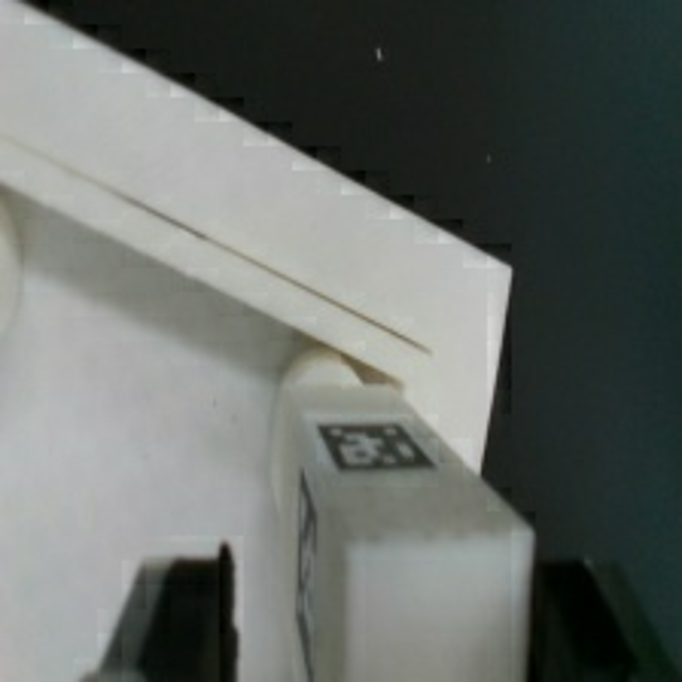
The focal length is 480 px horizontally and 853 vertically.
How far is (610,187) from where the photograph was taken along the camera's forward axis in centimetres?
17.5

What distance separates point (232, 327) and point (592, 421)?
13.2cm

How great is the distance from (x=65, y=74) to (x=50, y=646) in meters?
0.102

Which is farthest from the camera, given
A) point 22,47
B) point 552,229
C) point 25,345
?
point 552,229

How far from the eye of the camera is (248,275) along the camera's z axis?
0.435 ft

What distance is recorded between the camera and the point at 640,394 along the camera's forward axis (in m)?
0.182

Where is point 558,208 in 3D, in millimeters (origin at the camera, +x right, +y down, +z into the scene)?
(76, -26, 173)

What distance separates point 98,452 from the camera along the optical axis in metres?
0.154

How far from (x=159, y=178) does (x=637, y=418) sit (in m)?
0.173

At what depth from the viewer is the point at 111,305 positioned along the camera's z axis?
0.151m

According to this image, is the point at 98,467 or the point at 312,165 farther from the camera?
the point at 98,467

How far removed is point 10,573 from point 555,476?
187 millimetres

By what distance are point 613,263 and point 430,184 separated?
0.071m

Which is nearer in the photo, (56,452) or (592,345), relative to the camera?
(56,452)

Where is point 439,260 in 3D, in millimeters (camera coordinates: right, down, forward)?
(27, -12, 140)

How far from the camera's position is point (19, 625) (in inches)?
6.05

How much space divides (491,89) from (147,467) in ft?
0.447

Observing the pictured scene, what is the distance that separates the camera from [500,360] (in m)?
0.174

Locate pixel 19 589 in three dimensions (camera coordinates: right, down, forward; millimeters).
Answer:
(-104, 45, 153)

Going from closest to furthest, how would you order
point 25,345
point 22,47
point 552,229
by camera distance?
point 22,47, point 25,345, point 552,229

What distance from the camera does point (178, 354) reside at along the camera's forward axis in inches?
6.12

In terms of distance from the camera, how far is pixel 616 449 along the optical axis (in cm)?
18.2

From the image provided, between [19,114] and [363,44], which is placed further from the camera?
[363,44]
